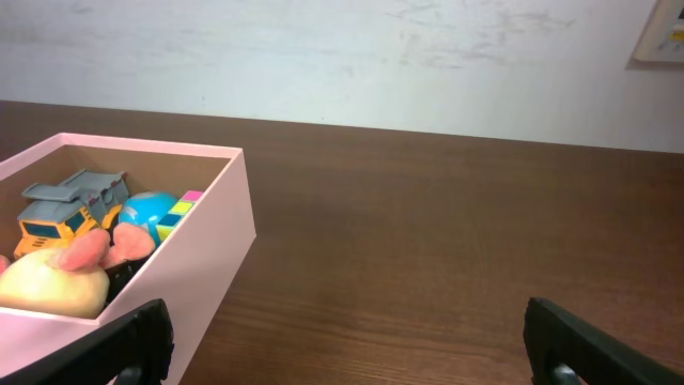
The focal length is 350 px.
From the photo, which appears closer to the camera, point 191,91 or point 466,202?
point 466,202

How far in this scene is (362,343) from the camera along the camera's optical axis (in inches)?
10.68

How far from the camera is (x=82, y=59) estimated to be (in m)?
0.627

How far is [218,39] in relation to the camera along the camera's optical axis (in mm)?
571

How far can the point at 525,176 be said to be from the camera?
1.603 ft

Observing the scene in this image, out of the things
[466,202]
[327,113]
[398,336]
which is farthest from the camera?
[327,113]

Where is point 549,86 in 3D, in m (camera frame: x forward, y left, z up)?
(0.538, -0.330, 0.164)

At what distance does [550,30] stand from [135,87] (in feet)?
2.308

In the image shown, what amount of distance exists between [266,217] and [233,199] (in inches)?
3.73

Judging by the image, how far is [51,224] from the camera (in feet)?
0.924

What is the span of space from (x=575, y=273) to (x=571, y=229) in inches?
2.92

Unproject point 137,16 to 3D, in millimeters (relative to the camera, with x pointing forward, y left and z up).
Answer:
(570, 334, 290)

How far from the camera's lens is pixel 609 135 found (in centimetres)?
56.5

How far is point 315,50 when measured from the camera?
56.0 cm

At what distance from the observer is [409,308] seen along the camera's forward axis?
30.0cm

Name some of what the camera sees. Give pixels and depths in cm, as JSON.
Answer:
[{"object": "pale yellow toy", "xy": [48, 288], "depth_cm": 22.4}]

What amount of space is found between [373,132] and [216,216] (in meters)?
0.384

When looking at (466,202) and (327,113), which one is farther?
(327,113)
